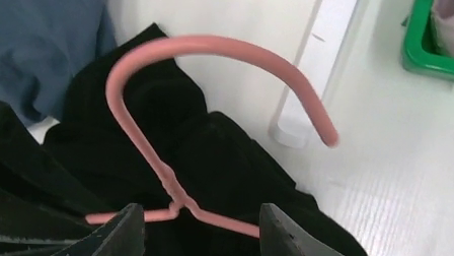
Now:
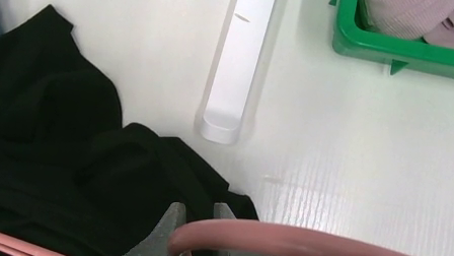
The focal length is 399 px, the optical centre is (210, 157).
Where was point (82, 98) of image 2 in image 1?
[176, 102]
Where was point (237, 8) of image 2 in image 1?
[314, 28]
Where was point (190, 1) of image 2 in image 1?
[272, 21]
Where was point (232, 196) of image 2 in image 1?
[298, 194]
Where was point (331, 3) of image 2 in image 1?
[403, 25]
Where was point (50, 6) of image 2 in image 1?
[154, 24]
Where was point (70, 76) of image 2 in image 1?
[168, 84]
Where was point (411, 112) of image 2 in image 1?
out of view
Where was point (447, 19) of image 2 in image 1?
out of view
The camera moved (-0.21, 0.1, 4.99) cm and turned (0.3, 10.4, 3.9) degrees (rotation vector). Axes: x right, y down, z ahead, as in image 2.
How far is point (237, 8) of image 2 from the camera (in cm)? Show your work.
Match in image 1: (314, 28)
Lens distortion: small
Without the rotation = (314, 28) rotated by (-0.3, -10.4, -3.9) degrees = (231, 30)
Parallax in y = 30 - 8 = 22 px
Pixels from centre = 30 - 157 = -127 px
Depth = (focal length · move down - pixels from centre · move ahead) / parallax = (399 · 0.1 - (-127) · 4.99) / 22 = (39.9 - (-633.73)) / 22 = 673.63 / 22 = 30.6 cm
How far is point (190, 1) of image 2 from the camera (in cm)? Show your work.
Match in image 1: (272, 21)
Lens distortion: small
Without the rotation = (272, 21) rotated by (-0.3, -10.4, -3.9) degrees = (190, 23)
Parallax in y = 23 - 1 = 22 px
Pixels from centre = 23 - 157 = -134 px
Depth = (focal length · move down - pixels from centre · move ahead) / parallax = (399 · 0.1 - (-134) · 4.99) / 22 = (39.9 - (-668.66)) / 22 = 708.56 / 22 = 32.2 cm
